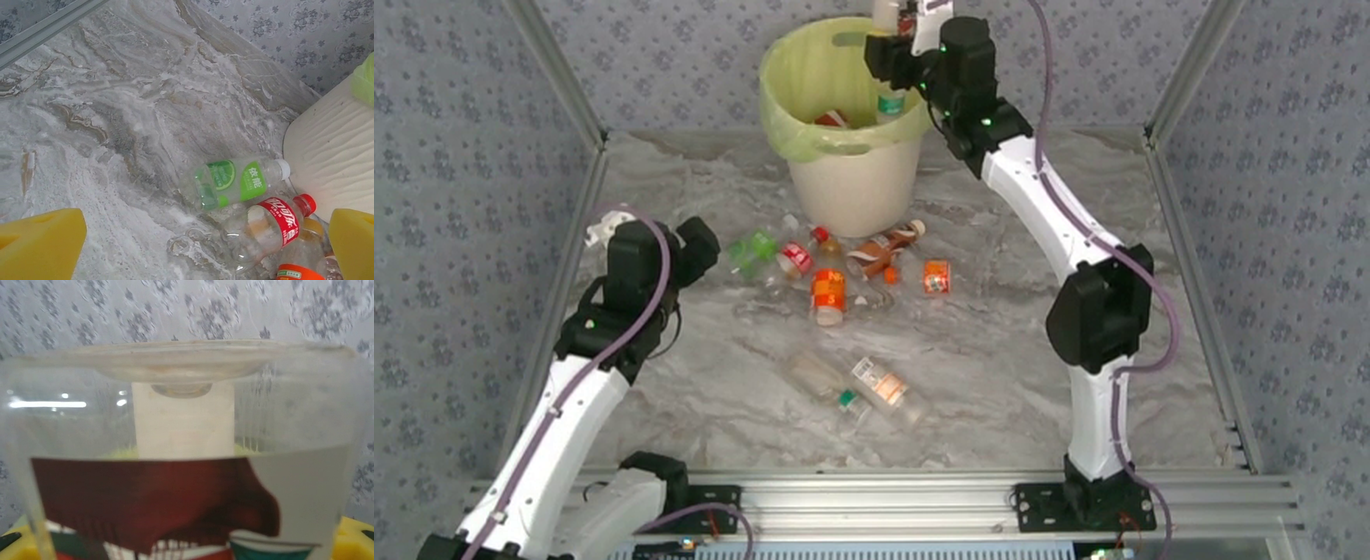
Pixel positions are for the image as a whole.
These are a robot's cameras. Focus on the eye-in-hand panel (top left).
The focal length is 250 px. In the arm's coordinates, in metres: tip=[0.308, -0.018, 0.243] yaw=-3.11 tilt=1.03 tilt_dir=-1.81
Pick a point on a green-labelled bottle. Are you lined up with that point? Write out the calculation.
Green-labelled bottle: at (234, 181)
Going straight down, the gripper lands at: (125, 254)
Error right in the picture ≈ 0.111 m
Error up in the picture ≈ 0.082 m
Picture right, in the arm's axes = (cos(yaw), sin(yaw)) = (cos(-3.11), sin(-3.11)) = (-1.000, -0.032)
Picture up, in the arm's axes = (-sin(yaw), cos(yaw)) = (0.032, -1.000)
Move = error right * picture right + error up * picture up = 0.111 * (-1.000, -0.032) + 0.082 * (0.032, -1.000) = (-0.108, -0.086) m
Goal = tip + move = (0.308, -0.018) + (-0.108, -0.086) = (0.200, -0.104) m
Length of the move = sqrt((-0.108)^2 + (-0.086)^2) = 0.138 m
Lined up (within 0.02 m)? 0.138 >= 0.02, so no
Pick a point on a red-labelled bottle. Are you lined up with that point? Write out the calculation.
Red-labelled bottle: at (275, 220)
Going straight down, the gripper lands at: (125, 254)
Error right in the picture ≈ 0.164 m
Error up in the picture ≈ 0.038 m
Picture right, in the arm's axes = (cos(yaw), sin(yaw)) = (cos(-3.11), sin(-3.11)) = (-1.000, -0.032)
Picture up, in the arm's axes = (-sin(yaw), cos(yaw)) = (0.032, -1.000)
Move = error right * picture right + error up * picture up = 0.164 * (-1.000, -0.032) + 0.038 * (0.032, -1.000) = (-0.163, -0.043) m
Goal = tip + move = (0.308, -0.018) + (-0.163, -0.043) = (0.145, -0.061) m
Length of the move = sqrt((-0.163)^2 + (-0.043)^2) = 0.169 m
Lined up (within 0.02 m)? 0.169 >= 0.02, so no
